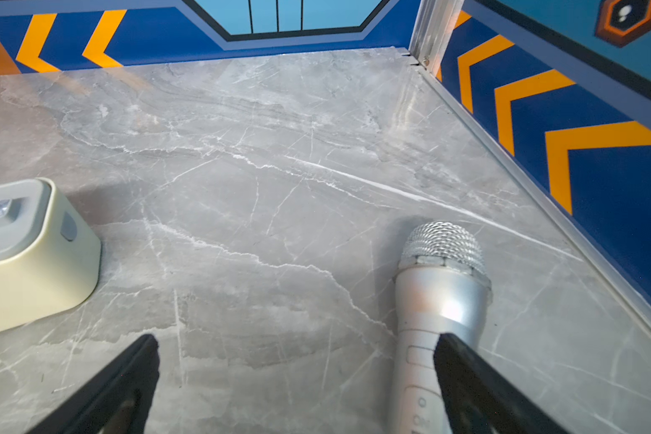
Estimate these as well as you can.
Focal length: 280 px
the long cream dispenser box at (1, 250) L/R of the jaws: left
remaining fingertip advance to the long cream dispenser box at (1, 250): 0.044 metres
